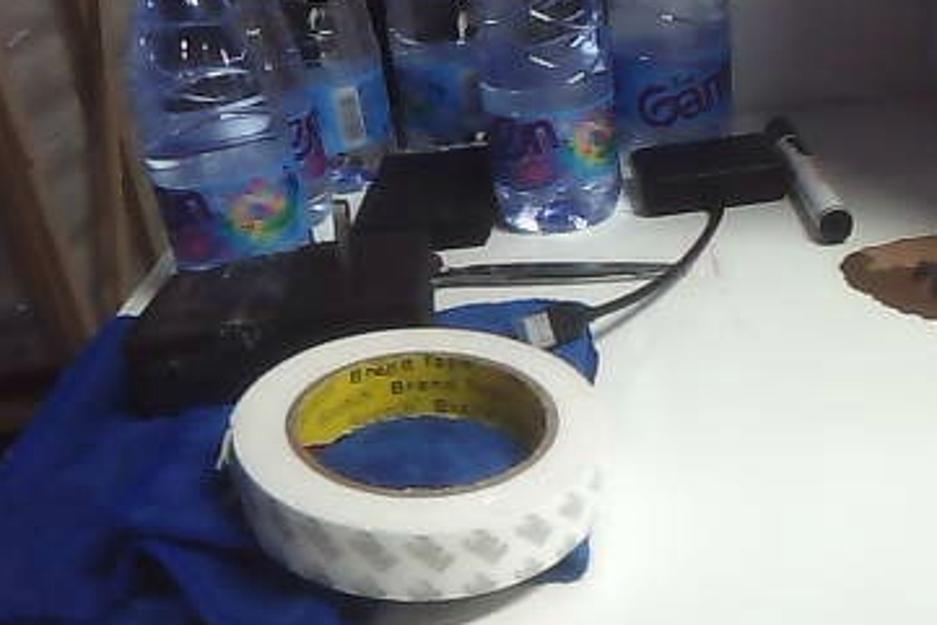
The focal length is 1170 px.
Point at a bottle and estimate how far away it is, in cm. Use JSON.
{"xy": [206, 115], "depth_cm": 51.4}
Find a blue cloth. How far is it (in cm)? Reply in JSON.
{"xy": [102, 558], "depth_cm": 37.2}
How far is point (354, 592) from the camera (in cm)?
33.2
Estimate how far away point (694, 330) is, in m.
0.488
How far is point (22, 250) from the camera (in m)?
1.840
